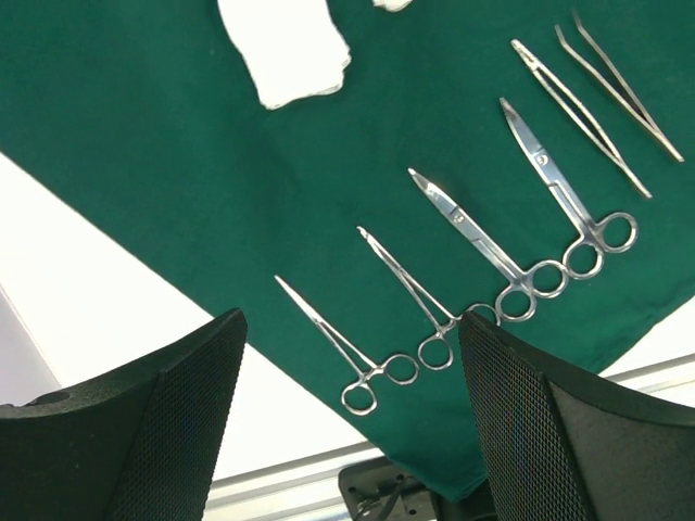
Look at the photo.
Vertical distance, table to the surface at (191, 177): 0.000m.
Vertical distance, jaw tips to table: 0.126m.
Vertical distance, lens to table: 0.258m.
